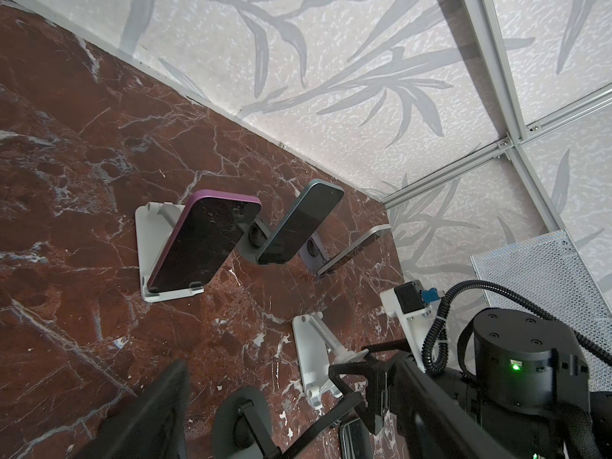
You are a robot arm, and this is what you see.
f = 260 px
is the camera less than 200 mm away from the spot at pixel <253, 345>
Nope

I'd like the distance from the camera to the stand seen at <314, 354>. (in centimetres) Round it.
43 cm

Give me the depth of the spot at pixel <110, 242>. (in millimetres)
274 mm

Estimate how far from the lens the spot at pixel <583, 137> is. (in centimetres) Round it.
64 cm

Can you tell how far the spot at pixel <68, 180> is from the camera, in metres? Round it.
0.26 m

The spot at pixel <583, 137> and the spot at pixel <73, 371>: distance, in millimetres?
1008 mm

